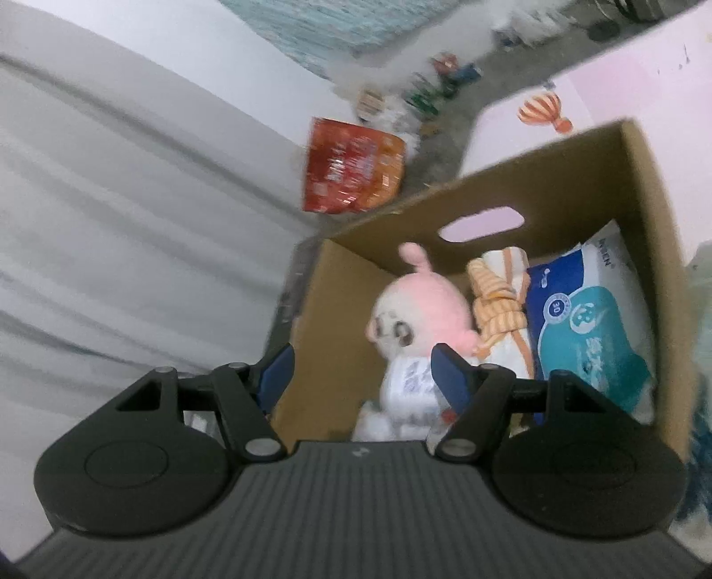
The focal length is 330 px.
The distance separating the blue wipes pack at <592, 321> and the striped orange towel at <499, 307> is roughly 8.4 cm.
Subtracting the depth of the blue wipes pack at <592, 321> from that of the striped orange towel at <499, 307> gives 7.7 cm.
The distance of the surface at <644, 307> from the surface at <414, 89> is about 161.1 cm.
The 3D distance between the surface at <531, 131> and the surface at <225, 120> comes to 120.3 cm.
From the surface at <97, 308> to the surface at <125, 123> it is 78.5 cm.
